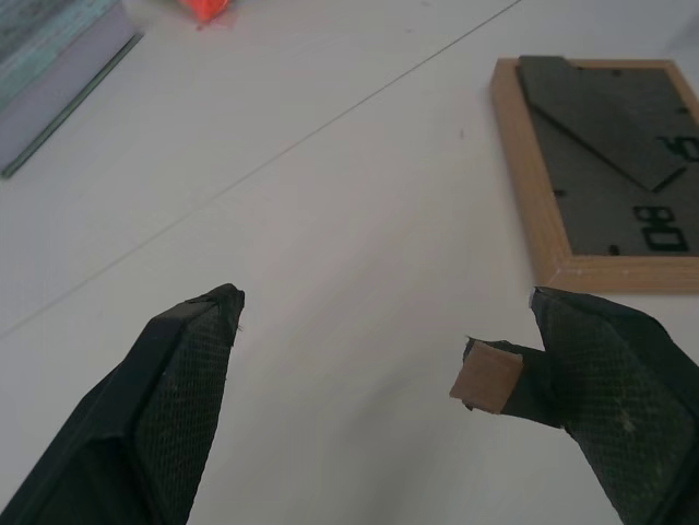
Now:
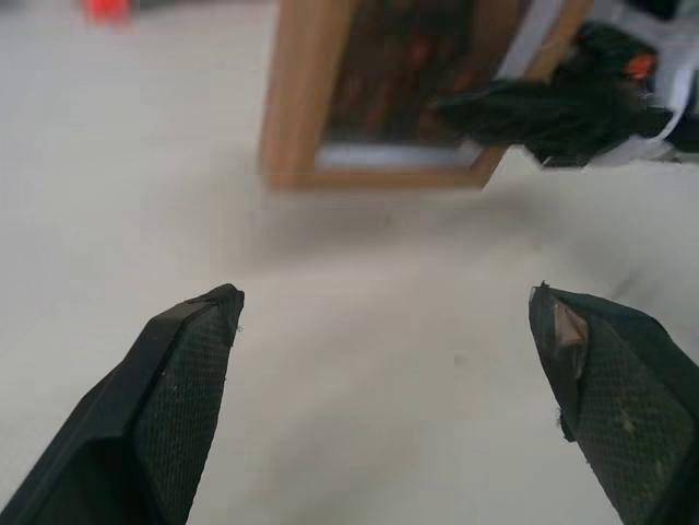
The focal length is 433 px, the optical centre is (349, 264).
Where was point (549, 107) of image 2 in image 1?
out of view
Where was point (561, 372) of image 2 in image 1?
on the gripper
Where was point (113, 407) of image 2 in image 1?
on the gripper
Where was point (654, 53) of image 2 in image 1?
out of view
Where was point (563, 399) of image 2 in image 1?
on the gripper
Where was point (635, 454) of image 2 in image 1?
on the gripper
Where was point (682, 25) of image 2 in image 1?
out of view
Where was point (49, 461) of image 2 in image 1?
on the gripper
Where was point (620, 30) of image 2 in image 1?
out of view
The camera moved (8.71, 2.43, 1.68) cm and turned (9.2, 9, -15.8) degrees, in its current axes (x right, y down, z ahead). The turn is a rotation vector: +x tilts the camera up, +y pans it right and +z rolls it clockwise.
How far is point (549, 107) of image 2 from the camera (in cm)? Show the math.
In image 1: out of view, so can't triangulate
Estimated depth ~ 17.6 cm
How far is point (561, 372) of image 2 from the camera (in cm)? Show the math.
In image 1: it moves with the camera, so can't triangulate
Estimated depth ~ 8.7 cm
